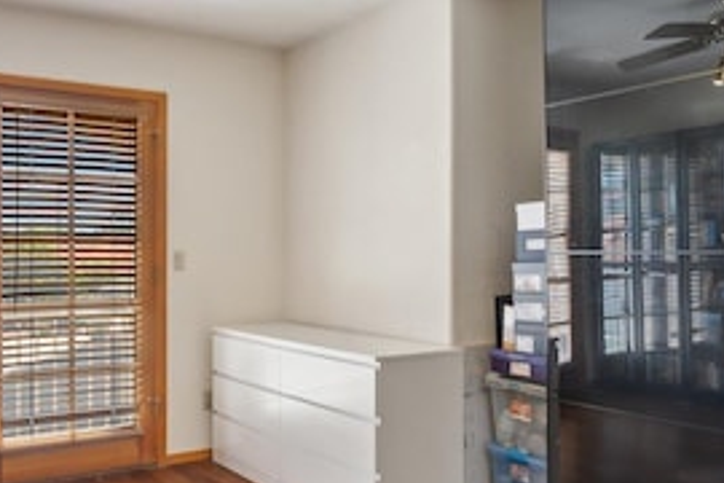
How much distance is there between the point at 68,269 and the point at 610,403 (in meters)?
2.90

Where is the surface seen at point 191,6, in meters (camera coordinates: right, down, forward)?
(-0.90, -1.23, 4.17)

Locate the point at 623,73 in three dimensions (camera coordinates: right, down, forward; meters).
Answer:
(0.99, -0.63, 3.02)

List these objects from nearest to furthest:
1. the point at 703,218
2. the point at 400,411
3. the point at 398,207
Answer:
the point at 703,218 → the point at 400,411 → the point at 398,207

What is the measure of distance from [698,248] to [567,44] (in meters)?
1.02

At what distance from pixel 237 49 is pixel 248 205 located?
960 mm

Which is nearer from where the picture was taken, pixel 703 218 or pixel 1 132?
pixel 703 218

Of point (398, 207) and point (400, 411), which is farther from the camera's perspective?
point (398, 207)

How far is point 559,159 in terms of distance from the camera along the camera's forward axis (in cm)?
329

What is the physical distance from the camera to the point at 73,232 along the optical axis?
4308 millimetres

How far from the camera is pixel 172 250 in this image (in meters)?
4.61

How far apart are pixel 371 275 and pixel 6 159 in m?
2.02

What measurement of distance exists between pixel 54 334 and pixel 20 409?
433 mm

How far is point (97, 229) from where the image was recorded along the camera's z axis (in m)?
4.38

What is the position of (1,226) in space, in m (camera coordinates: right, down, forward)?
(-1.89, -0.07, 4.09)

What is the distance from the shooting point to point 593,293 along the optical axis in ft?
10.3

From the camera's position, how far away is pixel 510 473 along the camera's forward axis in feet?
11.9

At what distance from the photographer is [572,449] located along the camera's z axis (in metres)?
3.20

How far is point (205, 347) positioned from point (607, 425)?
2516 millimetres

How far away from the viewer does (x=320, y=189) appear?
4.71 meters

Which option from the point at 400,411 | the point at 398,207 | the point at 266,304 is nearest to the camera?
the point at 400,411

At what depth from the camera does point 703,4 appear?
2.76 meters

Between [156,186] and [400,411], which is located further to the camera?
[156,186]
